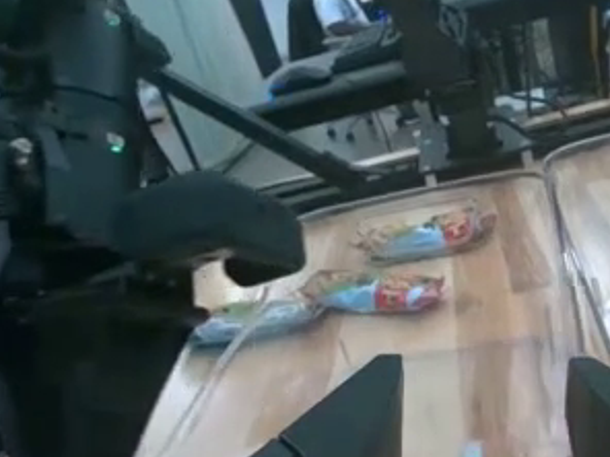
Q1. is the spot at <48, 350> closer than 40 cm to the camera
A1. Yep

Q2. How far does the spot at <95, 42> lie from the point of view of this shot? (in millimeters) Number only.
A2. 289

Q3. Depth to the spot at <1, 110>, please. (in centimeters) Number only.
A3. 26.6

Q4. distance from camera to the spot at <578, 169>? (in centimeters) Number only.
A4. 55.8

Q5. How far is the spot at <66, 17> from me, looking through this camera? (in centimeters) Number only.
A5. 28.7

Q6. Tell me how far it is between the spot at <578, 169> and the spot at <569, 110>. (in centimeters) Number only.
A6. 22.1

